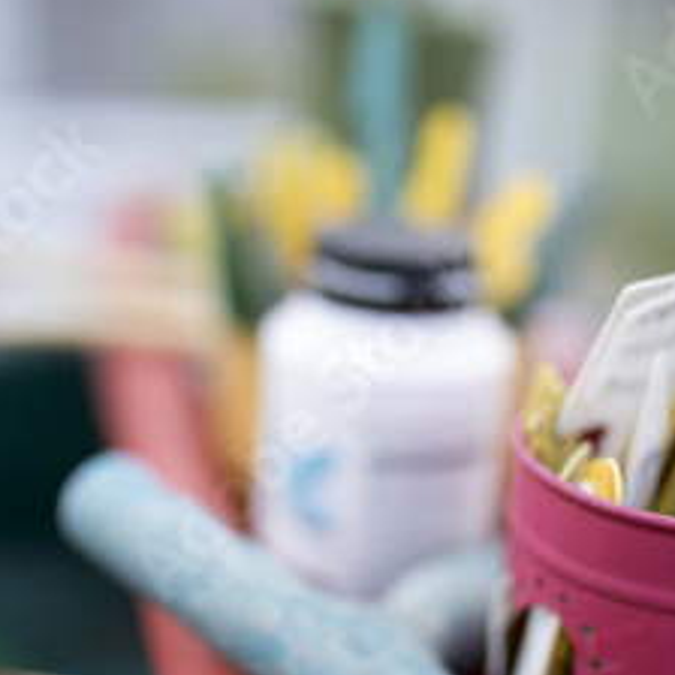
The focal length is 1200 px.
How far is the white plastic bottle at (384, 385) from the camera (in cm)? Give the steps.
Edges: (373, 218), (373, 599)
True span ≈ 15.5 cm
Span in the image = 599 − 218 = 381 px
Depth = focal length × true span ÷ span in the image = 1200 × 15.5 ÷ 381 = 48.8 cm
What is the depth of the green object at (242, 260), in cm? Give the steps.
Edges: (218, 175), (254, 325)
True span ≈ 7.8 cm
Span in the image = √((254 − 218)² + (325 − 175)²) = 154 px
Depth = focal length × true span ÷ span in the image = 1200 × 7.8 ÷ 154 = 60.8 cm
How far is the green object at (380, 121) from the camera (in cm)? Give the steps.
Edges: (382, 0), (376, 215)
True span ≈ 13.3 cm
Span in the image = √((382 − 376)² + (215 − 0)²) = 215 px
Depth = focal length × true span ÷ span in the image = 1200 × 13.3 ÷ 215 = 74.2 cm
